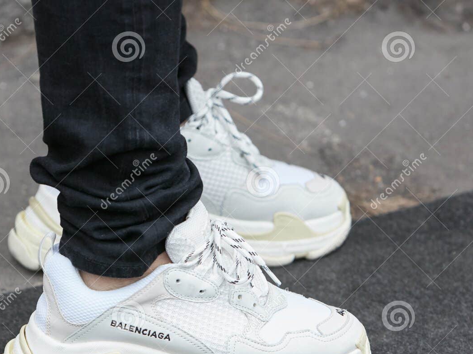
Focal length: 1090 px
Length of the shoelace loop @ (238, 253)?
A) 73 millimetres B) 128 millimetres C) 399 millimetres D) 226 millimetres
Answer:
A
Does the shoelace loop @ (238, 253) surpass 20 millimetres in width?
A) Yes B) No
Answer:
A
How far back from the lens is the white sneaker @ (182, 337)?
A) 1628 millimetres B) 928 millimetres C) 2857 millimetres
Answer:
B
